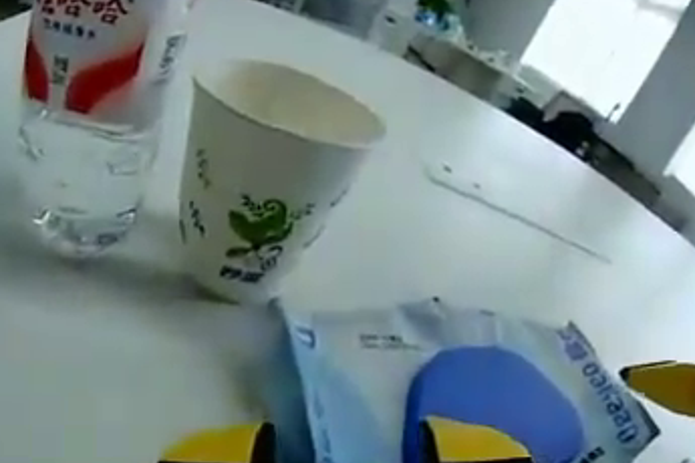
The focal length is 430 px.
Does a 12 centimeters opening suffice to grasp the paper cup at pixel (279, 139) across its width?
Yep.
